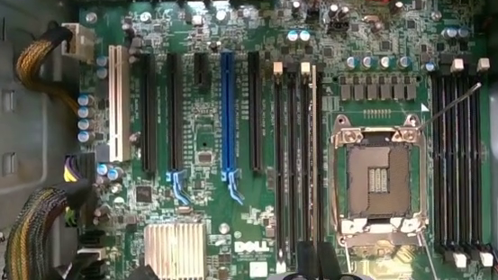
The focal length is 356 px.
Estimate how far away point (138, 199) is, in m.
0.27
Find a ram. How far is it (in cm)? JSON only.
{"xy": [312, 162], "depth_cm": 27.6}
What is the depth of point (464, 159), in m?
0.28
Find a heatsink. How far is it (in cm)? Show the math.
Position in the image: (176, 251)
Edge pixels: (144, 252), (204, 252)
Span in the image = 204 - 144 = 60 px
Actual span ≈ 4.5 cm
Distance from the camera = focal length * actual span / span in the image = 356 * 4.5 / 60 = 26.7 cm
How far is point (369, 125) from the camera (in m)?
0.28
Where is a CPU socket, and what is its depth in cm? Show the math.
Position in the image: (378, 180)
Edge pixels: (376, 127), (380, 239)
Span in the image = sqrt((380 - 376)^2 + (239 - 127)^2) = 112 px
Actual span ≈ 8.6 cm
Distance from the camera = focal length * actual span / span in the image = 356 * 8.6 / 112 = 27.3 cm
